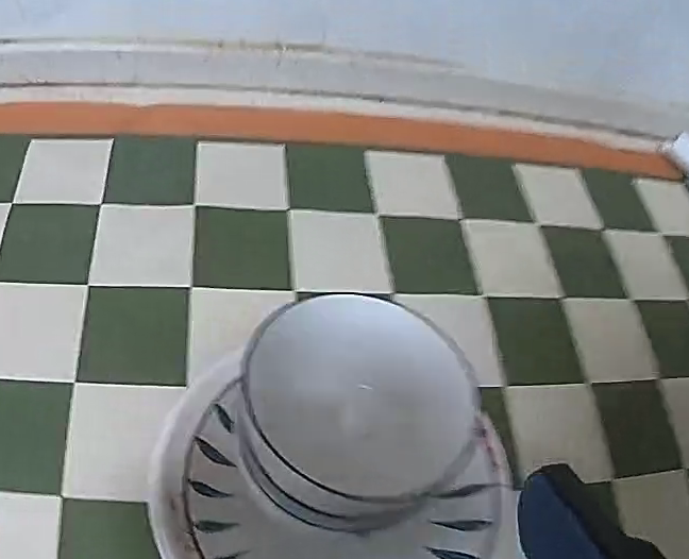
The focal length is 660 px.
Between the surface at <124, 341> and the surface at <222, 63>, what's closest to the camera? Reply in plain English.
The surface at <124, 341> is nearer.

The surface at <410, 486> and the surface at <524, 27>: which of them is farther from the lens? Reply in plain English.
The surface at <524, 27> is farther.

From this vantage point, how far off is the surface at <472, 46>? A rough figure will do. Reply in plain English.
Roughly 64 cm from the viewpoint.

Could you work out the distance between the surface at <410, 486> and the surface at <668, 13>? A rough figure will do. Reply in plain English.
About 60 cm.

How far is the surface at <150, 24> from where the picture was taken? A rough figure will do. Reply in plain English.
The depth is 57 cm.

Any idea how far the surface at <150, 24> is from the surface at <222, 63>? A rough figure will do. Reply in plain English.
Looks like 8 cm.

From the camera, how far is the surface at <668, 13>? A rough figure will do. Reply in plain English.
That's 61 cm.

